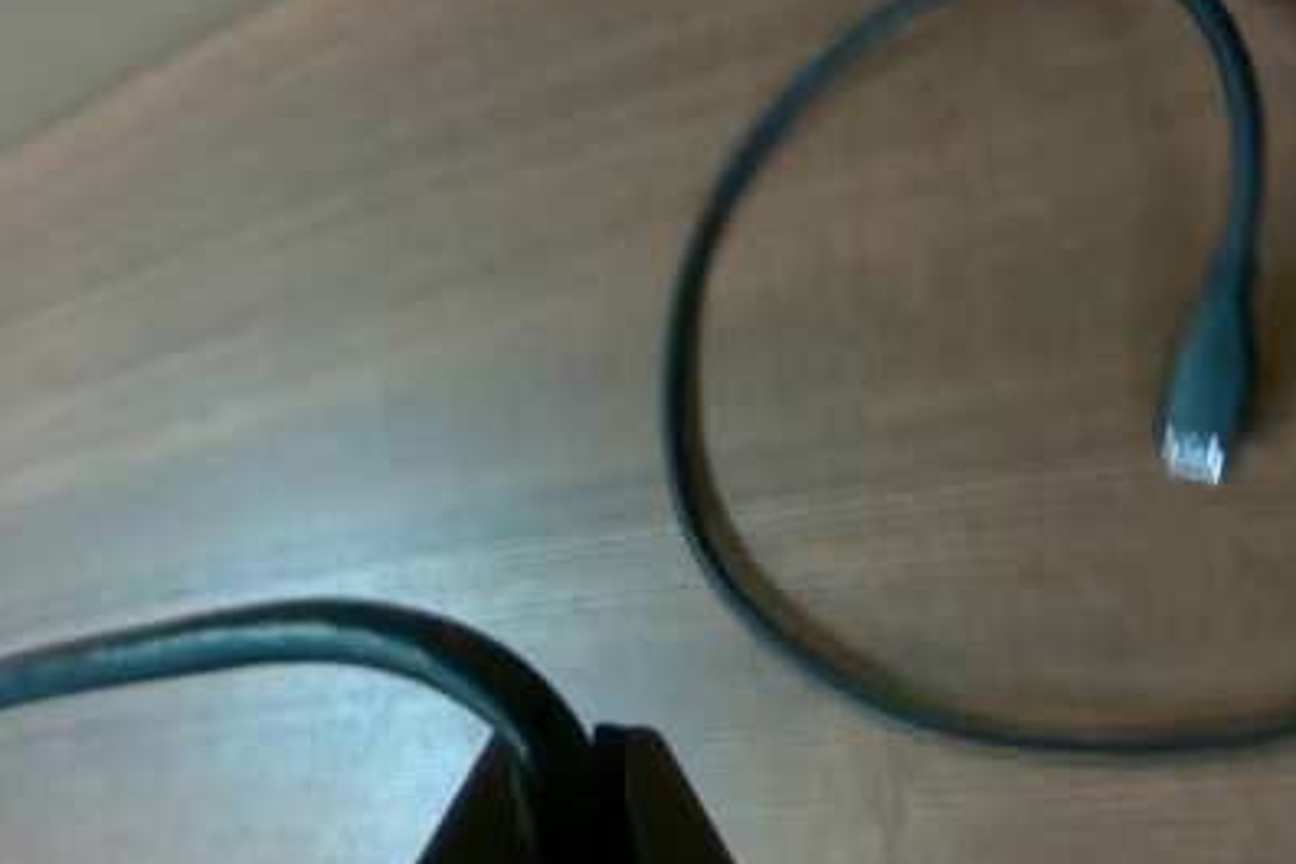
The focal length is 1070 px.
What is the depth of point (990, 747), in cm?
21.8
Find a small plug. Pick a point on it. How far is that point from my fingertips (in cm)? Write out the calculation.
Where the fingertips would meet: pixel (586, 779), depth ≈ 9.5 cm
Small plug: pixel (1212, 358), depth ≈ 20.6 cm
Forward = object depth - fingertip depth = 20.6 - 9.5 = 11.1 cm
Right of the fingertips ≈ 12.2 cm
Down from the fingertips ≈ -4.1 cm
Distance = sqrt(forward^2 + right^2 + down^2) = sqrt(11.1^2 + 12.2^2 + (-4.1)^2) = 17.0 cm
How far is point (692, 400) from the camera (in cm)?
27.4
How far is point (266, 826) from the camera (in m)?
0.306
